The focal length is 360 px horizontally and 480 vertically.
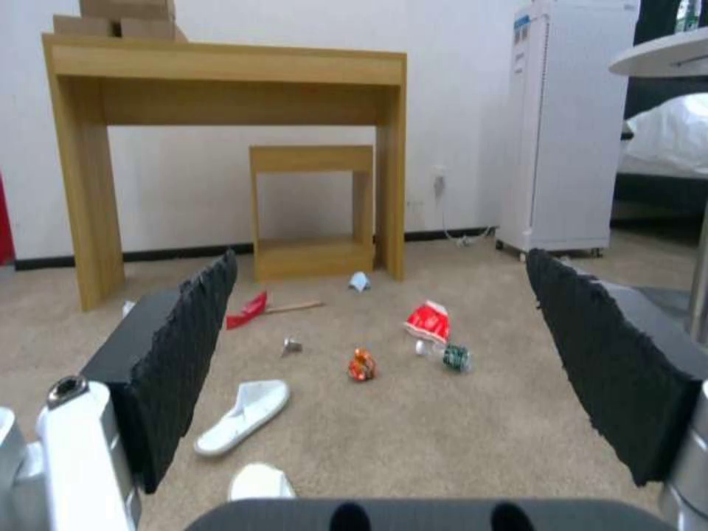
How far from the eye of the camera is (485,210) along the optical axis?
248.5 cm

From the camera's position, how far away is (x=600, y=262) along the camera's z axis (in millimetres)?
1961

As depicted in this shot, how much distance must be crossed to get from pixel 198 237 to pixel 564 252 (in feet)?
6.970

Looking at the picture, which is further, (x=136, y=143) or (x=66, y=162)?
(x=136, y=143)

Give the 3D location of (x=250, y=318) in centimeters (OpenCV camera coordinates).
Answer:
(-39.7, 15.0, 133.7)

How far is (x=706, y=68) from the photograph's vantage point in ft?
4.340

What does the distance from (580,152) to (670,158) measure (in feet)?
2.843

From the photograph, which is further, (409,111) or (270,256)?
(409,111)

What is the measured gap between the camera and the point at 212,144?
200.4 cm

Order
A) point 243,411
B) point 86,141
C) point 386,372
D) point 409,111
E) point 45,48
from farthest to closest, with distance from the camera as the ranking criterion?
point 409,111, point 86,141, point 45,48, point 386,372, point 243,411

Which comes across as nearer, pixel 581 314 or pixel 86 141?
pixel 581 314

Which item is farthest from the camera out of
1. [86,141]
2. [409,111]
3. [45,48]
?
[409,111]

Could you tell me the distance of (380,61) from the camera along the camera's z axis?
1.534m

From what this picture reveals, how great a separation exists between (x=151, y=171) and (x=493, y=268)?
1.916 meters

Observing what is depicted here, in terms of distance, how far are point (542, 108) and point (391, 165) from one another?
827 mm

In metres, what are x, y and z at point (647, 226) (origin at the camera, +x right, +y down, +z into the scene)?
(2.297, -0.234, 2.755)

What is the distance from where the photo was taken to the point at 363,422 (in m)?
0.855

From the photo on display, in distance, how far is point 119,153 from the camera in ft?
6.232

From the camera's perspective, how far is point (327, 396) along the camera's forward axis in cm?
94.4

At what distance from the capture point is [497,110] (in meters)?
2.380

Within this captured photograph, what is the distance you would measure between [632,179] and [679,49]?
65.73 inches

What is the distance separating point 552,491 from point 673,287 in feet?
4.863

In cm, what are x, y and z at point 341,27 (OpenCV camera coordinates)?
(-7.9, -104.7, 205.8)
